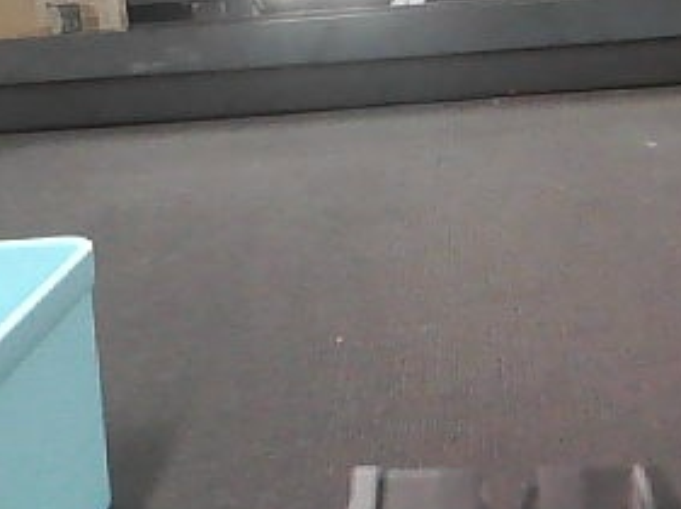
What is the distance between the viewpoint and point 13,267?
1.468 ft

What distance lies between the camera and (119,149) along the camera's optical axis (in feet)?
3.135

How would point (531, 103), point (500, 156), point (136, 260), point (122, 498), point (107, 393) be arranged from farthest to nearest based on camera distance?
point (531, 103)
point (500, 156)
point (136, 260)
point (107, 393)
point (122, 498)

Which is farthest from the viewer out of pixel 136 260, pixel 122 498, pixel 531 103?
pixel 531 103

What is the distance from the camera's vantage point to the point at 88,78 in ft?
3.347

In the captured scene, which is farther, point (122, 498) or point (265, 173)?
point (265, 173)

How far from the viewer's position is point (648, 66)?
947 mm

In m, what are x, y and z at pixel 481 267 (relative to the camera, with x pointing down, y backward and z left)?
(0.007, -0.630, -0.075)

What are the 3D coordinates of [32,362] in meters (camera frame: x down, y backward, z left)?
(0.033, -0.381, 0.092)

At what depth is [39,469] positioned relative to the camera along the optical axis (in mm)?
389

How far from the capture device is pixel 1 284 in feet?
1.475

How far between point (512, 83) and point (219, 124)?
242 mm

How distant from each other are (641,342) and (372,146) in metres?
0.389

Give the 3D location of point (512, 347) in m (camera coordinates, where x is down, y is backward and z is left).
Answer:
(0.042, -0.534, -0.078)

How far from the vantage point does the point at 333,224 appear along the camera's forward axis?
2.387 ft

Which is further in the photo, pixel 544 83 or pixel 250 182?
pixel 544 83

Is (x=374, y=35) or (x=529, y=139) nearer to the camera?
(x=529, y=139)

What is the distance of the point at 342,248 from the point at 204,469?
23.4 centimetres

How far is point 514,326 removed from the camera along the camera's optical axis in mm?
555

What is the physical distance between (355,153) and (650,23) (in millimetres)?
273

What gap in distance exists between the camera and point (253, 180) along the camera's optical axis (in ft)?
2.743

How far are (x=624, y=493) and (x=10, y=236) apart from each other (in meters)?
0.719

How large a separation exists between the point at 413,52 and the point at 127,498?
1.916 ft
